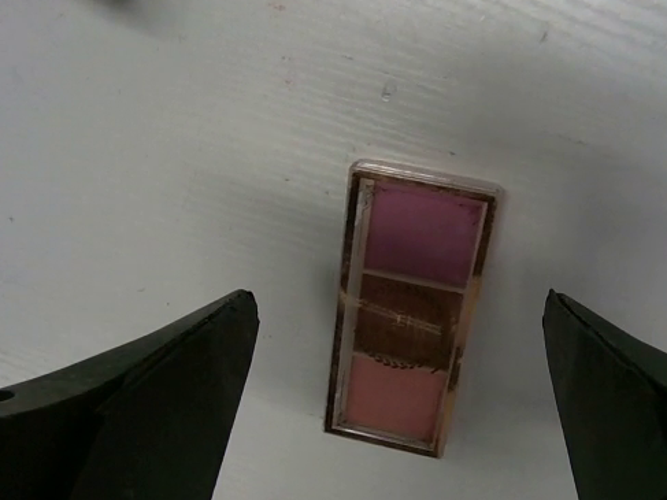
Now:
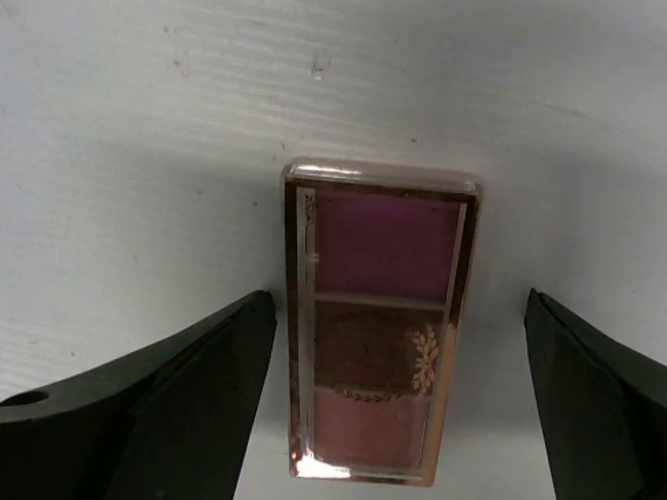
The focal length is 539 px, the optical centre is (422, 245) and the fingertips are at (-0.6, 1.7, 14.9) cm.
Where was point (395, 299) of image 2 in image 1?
[426, 279]
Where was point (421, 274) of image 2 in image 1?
[448, 260]
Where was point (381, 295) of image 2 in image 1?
[415, 274]
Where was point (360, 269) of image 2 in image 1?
[401, 250]
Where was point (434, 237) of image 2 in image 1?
[461, 229]
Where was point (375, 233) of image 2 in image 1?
[415, 221]
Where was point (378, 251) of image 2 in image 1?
[416, 236]
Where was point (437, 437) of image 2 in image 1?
[450, 409]
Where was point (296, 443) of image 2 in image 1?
[332, 401]
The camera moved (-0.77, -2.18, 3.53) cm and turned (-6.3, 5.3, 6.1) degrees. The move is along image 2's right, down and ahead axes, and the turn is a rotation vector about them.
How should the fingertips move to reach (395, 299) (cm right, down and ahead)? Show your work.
Match in image 1: (426, 279)
Lens distortion: small
With the camera's turn undone = (426, 279) rotated by (6.3, -5.3, -6.1) degrees = (377, 222)
Shift in y = 222 - 299 = -77 px
Pixels from centre = 222 - 245 = -23 px
Depth = (focal length * move down - pixels from centre * move ahead) / shift = (539 * (-2.18) - (-23) * 3.53) / (-77) = (-1175.02 - (-81.19)) / (-77) = -1093.83 / (-77) = 14.2 cm
Right of the camera = (x - centre x) * depth / focal length = (395 - 422) * 14.2 / 539 = -0.7 cm
Down from the camera = (y - centre y) * depth / focal length = (299 - 245) * 14.2 / 539 = 1.4 cm
From the fingertips = (right, down, depth) - fingertips = (-0.7, 1.4, 14.2) - (-0.6, 1.7, 14.9) = (-0.1, -0.3, -0.7) cm
Would closing now pinch that exact spot? yes
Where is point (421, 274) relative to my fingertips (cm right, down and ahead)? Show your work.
Match in image 1: (448, 260)
Lens distortion: small
With the camera's turn undone = (448, 260) rotated by (6.3, -5.3, -6.1) degrees = (396, 201)
Shift in y = 201 - 274 = -73 px
Pixels from centre = 201 - 245 = -44 px
Depth = (focal length * move down - pixels from centre * move ahead) / shift = (539 * (-2.18) - (-44) * 3.53) / (-73) = (-1175.02 - (-155.32)) / (-73) = -1019.7 / (-73) = 14.0 cm
Right of the camera = (x - centre x) * depth / focal length = (421 - 422) * 14.0 / 539 = 0.0 cm
Down from the camera = (y - centre y) * depth / focal length = (274 - 245) * 14.0 / 539 = 0.8 cm
From the fingertips = (right, down, depth) - fingertips = (0.0, 0.8, 14.0) - (-0.6, 1.7, 14.9) = (0.6, -0.9, -0.9) cm
Would closing now pinch that exact spot? maybe
